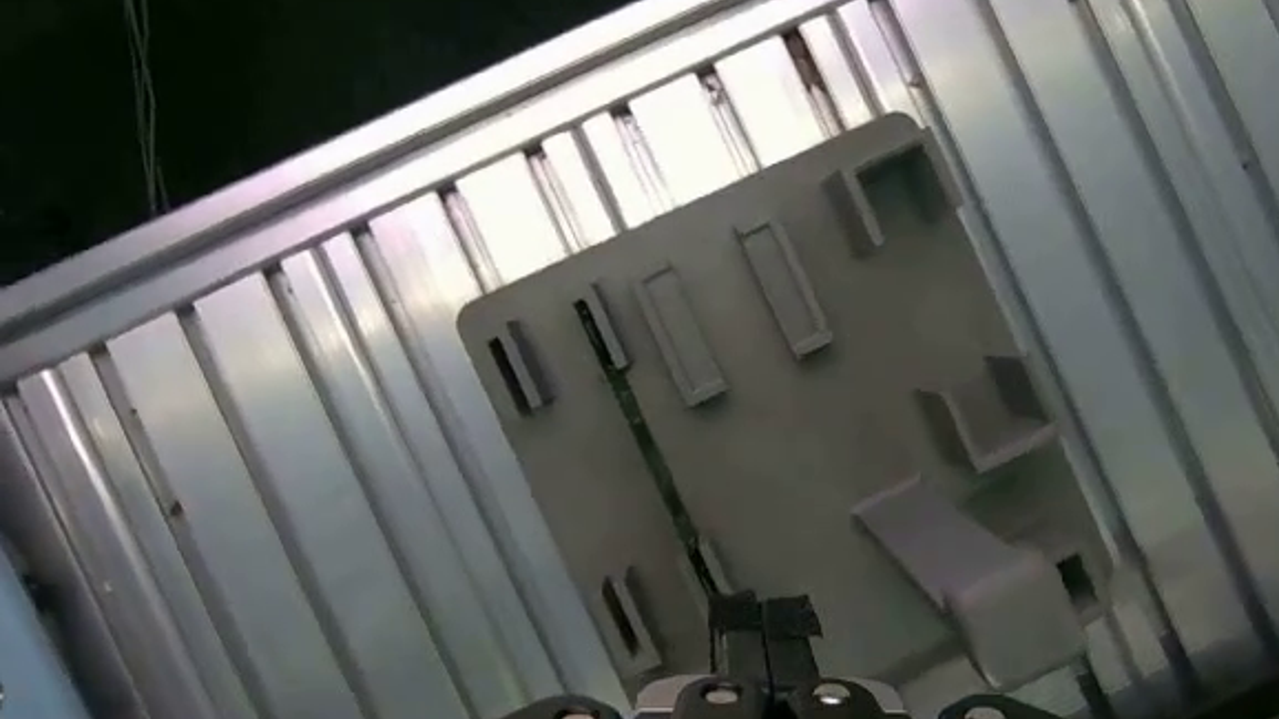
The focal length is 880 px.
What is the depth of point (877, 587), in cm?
36.1
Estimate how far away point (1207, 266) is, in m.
0.373
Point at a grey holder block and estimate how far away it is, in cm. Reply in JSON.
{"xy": [985, 419], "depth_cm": 35.6}
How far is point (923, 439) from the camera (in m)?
0.360
